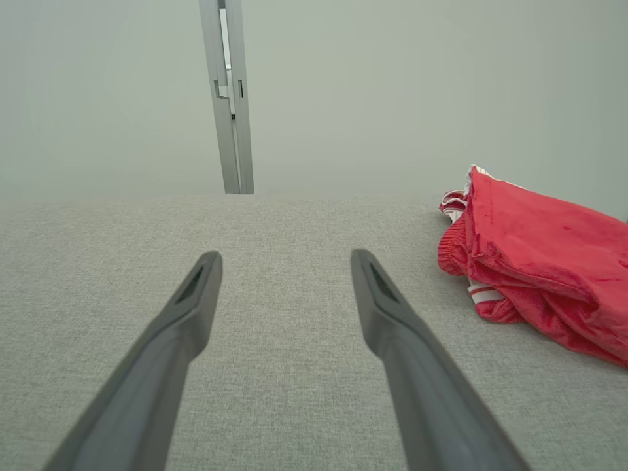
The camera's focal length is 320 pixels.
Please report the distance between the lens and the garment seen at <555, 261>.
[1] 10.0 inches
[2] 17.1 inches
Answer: 1
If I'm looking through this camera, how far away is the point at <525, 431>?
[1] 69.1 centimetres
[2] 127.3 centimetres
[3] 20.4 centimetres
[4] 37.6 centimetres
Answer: 3
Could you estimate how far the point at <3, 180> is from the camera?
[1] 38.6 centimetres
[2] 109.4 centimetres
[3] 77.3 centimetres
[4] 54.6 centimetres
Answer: 3
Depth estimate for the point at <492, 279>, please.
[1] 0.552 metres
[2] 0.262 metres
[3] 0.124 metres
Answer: 2
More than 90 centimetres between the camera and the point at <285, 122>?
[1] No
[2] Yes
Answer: 1
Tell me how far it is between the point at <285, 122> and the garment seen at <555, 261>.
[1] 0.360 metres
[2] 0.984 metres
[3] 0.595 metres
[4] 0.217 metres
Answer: 3
